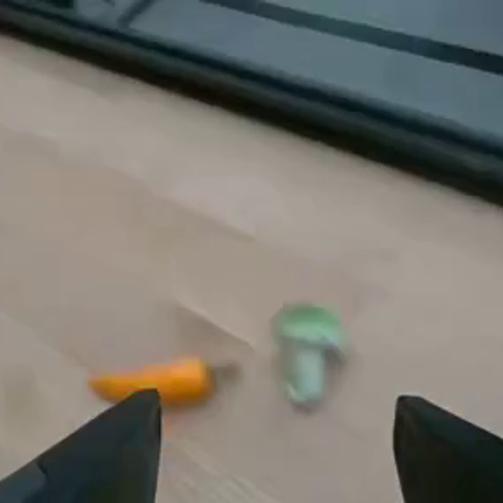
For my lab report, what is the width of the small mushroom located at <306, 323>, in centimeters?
Approximately 2.5 centimeters.

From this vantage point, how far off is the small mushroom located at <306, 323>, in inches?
Approximately 9.4 inches.

